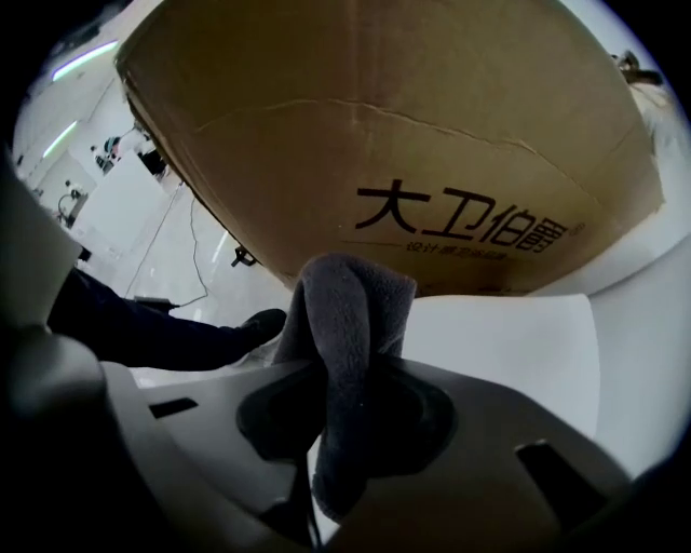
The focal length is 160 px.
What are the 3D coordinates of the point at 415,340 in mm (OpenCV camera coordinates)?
(54, 52, 120)

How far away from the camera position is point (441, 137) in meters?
0.10

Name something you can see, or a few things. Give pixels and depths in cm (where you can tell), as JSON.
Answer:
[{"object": "lid", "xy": [507, 346]}, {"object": "grey cloth", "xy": [349, 313], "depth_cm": 9.3}]

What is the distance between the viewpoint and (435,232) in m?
0.20

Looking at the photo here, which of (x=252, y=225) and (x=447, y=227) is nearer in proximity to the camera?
(x=447, y=227)

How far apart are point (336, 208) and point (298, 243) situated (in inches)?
3.86

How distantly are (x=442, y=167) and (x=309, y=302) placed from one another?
16.2cm

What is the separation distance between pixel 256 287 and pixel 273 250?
1.281 ft

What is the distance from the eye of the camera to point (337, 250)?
10.12 inches

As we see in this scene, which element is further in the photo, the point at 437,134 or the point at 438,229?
the point at 438,229

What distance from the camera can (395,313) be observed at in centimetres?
10.3

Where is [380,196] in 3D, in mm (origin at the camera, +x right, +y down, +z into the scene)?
(35, -84, 161)

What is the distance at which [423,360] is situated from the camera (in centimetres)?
11.4

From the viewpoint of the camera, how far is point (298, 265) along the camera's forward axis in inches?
12.57

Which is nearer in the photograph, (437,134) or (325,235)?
(437,134)

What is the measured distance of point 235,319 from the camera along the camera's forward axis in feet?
1.80

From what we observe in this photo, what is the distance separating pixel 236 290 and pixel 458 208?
0.73 metres

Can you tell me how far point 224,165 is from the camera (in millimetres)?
131
